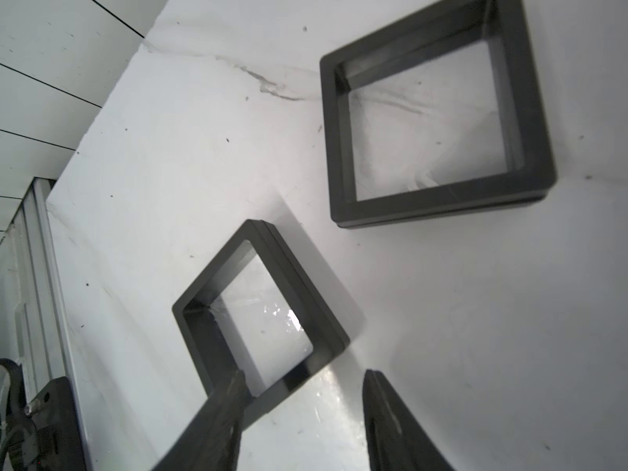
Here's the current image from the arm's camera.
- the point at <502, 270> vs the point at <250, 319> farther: The point at <250, 319>
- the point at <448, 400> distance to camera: 10.0 centimeters
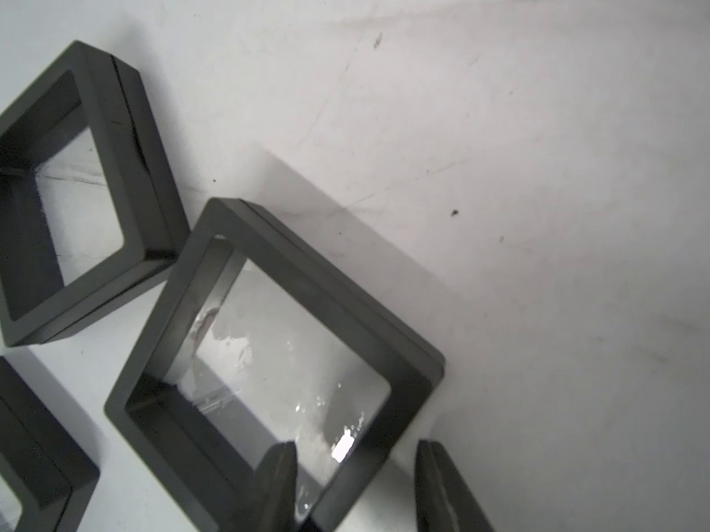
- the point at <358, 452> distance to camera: 8.9 centimeters
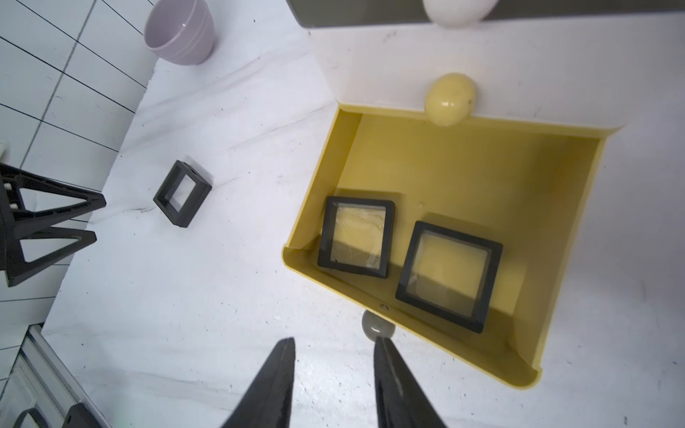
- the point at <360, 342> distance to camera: 24.2 centimeters
